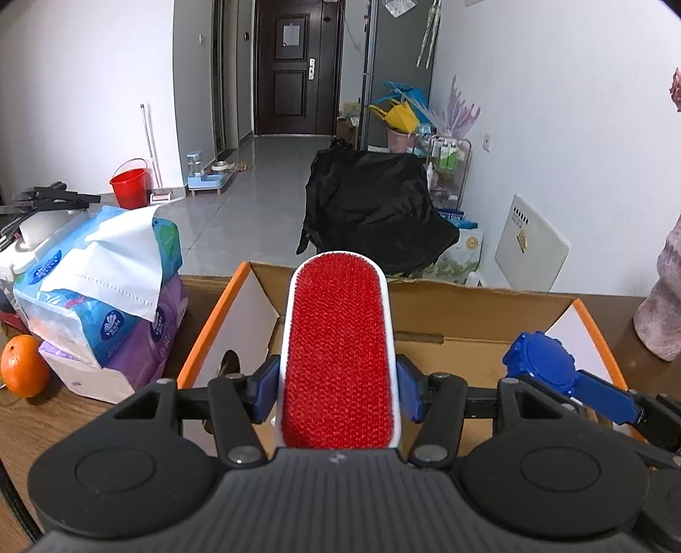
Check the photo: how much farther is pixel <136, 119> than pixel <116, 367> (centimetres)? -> 166.8 centimetres
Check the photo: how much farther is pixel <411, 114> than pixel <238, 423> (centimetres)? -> 193.1 centimetres
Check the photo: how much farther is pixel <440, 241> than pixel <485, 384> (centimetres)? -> 81.1 centimetres
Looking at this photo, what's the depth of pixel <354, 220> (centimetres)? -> 126.4 centimetres
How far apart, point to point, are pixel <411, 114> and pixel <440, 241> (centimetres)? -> 141.8 centimetres
